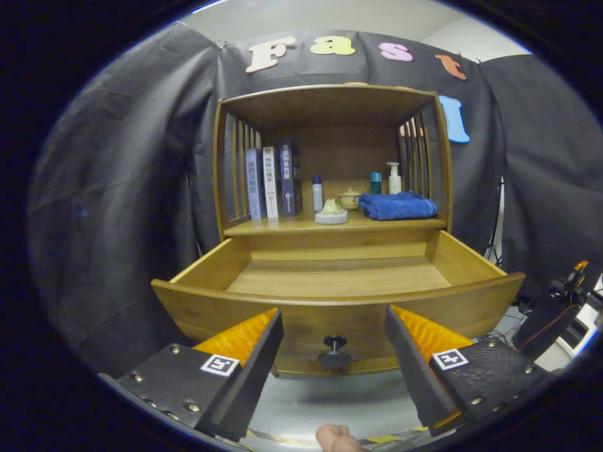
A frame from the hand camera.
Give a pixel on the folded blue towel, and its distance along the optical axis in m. (398, 205), 0.456 m
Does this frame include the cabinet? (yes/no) yes
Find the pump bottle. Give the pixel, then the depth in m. (394, 178), 0.645 m
